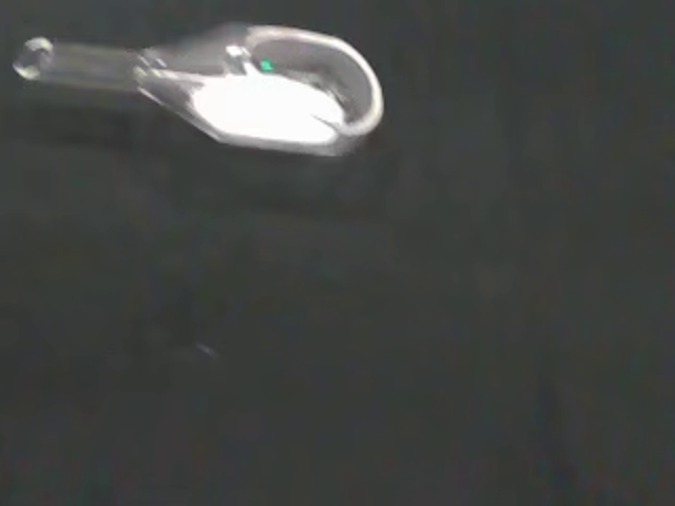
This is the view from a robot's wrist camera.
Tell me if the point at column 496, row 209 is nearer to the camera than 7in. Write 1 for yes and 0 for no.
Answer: 0
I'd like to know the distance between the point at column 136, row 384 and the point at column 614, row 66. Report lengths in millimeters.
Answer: 196mm.
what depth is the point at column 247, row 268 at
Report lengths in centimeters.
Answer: 36.4cm.
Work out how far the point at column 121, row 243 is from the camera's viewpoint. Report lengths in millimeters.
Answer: 359mm.
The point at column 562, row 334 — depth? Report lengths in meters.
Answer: 0.379m.
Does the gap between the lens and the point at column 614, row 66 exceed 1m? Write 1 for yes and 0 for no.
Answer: 0
